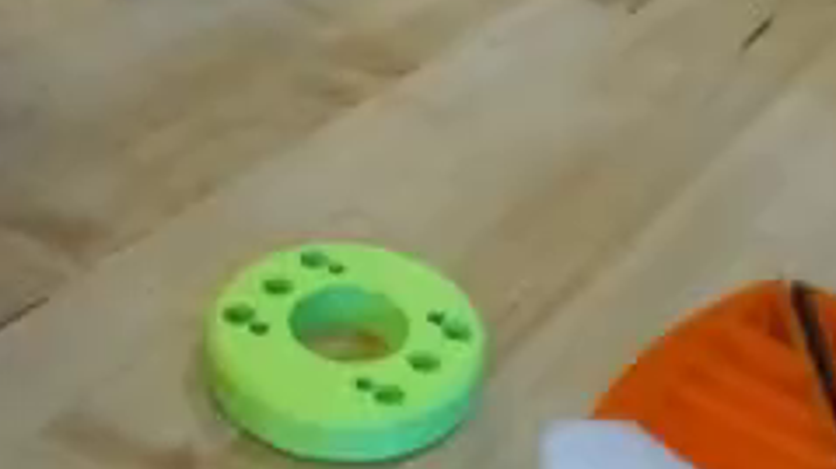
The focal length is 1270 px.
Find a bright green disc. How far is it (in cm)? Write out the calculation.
Position in the image: (344, 330)
Edges: (208, 353), (480, 353)
Apparent size = 480 − 208 = 272 px
True size ≈ 8.4 cm
Distance from the camera = focal length × true size / apparent size = 1270 × 8.4 / 272 = 39.2 cm
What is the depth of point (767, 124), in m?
0.587
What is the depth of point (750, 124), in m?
0.585
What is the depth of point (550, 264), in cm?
47.8
